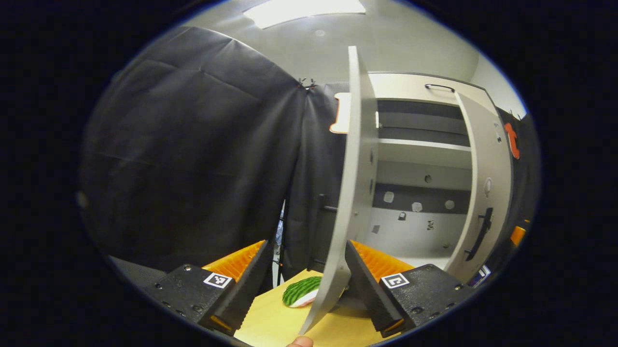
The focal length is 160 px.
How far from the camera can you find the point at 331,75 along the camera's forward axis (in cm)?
126.4

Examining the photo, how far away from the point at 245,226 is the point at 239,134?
0.403 m

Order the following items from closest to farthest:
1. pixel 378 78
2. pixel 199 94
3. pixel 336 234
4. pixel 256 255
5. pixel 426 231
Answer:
pixel 256 255 → pixel 336 234 → pixel 199 94 → pixel 378 78 → pixel 426 231

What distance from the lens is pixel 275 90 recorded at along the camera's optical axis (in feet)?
2.136

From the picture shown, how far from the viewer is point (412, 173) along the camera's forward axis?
0.551 m

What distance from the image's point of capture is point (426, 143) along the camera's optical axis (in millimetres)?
345

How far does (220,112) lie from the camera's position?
1.382 ft

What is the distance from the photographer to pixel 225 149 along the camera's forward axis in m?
0.462

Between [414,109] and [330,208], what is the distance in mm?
638

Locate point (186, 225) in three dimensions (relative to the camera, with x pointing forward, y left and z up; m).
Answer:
(0.342, 0.380, -0.176)

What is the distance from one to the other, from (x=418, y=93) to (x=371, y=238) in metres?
0.677

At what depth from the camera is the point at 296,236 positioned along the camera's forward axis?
78.8 cm

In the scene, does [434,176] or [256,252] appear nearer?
[256,252]

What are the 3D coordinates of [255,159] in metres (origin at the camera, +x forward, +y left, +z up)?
(0.579, 0.208, 0.073)

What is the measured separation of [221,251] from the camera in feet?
1.434

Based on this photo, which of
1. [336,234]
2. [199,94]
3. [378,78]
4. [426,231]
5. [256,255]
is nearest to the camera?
[256,255]

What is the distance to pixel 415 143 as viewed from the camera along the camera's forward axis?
0.361 m

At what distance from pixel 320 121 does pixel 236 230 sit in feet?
2.566

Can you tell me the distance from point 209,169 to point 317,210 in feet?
1.878

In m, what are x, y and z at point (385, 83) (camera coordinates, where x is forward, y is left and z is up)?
(0.389, -0.265, 0.363)

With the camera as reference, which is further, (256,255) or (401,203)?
(401,203)

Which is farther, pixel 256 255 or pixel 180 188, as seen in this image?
pixel 180 188

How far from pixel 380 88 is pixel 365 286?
564mm
